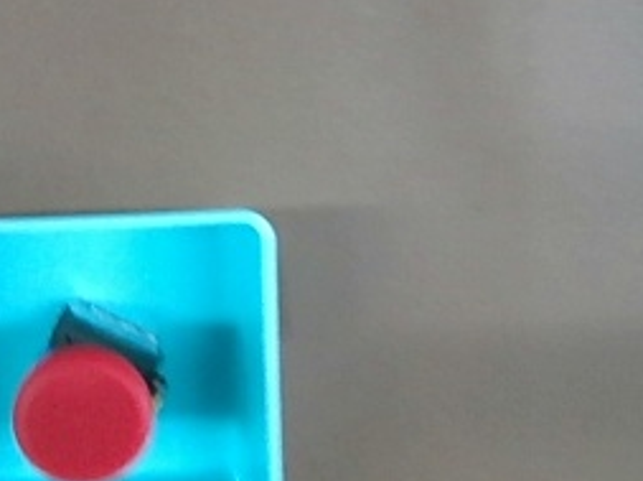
What's the actual width across the red button? In centimetres, please. Roughly is fine.
Answer:
4 centimetres.
